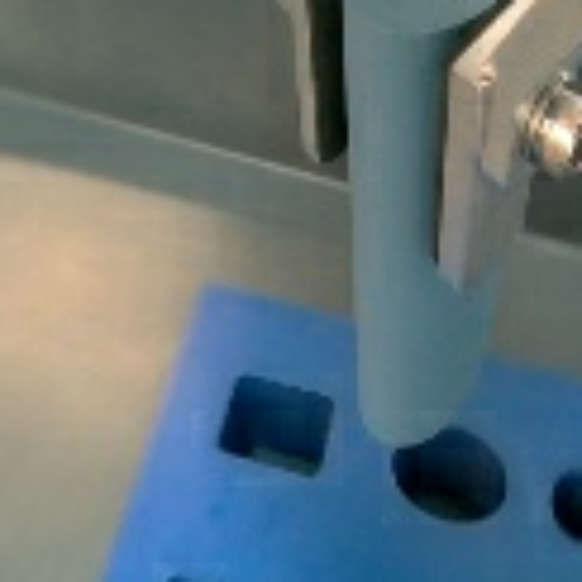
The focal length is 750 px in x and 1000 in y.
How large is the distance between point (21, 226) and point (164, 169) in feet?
0.265

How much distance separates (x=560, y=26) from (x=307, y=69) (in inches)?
2.15

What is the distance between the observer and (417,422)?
188mm

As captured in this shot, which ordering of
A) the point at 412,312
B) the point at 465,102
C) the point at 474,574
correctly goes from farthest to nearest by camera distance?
the point at 474,574, the point at 412,312, the point at 465,102

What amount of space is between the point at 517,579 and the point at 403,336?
0.450 ft

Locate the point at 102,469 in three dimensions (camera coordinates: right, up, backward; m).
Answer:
(-0.087, -0.063, -0.354)

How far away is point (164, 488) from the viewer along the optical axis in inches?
11.54

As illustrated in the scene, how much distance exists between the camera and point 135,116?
453mm

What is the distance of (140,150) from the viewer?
448 mm

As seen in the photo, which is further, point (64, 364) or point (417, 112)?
point (64, 364)

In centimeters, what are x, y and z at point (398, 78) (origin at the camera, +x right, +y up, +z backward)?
(1.7, 2.5, -11.9)

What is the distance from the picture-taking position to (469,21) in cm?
11.3

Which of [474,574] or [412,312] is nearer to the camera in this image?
[412,312]

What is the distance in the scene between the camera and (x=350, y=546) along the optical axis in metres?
0.276

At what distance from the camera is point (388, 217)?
141 millimetres

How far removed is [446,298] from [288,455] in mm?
203

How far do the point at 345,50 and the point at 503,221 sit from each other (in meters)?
0.037

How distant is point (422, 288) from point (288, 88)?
0.266 meters

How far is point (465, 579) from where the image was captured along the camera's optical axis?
26.7cm

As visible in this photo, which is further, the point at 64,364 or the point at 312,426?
the point at 64,364

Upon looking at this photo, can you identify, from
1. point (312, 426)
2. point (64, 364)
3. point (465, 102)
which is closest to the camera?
point (465, 102)

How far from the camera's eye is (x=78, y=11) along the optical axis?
16.58 inches

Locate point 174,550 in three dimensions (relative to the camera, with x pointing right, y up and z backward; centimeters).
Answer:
(-4.3, -7.3, -28.2)
